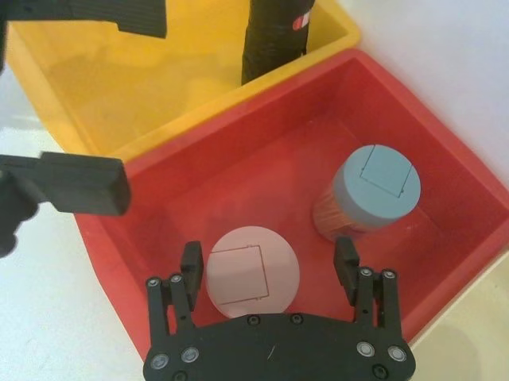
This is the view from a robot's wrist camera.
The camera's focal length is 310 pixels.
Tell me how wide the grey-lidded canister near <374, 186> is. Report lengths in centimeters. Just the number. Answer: 4.6
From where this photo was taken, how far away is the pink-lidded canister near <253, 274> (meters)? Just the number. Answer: 0.161
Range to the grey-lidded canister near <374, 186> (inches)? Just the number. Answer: 7.3
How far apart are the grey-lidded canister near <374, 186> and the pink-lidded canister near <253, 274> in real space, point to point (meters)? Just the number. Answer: 0.089
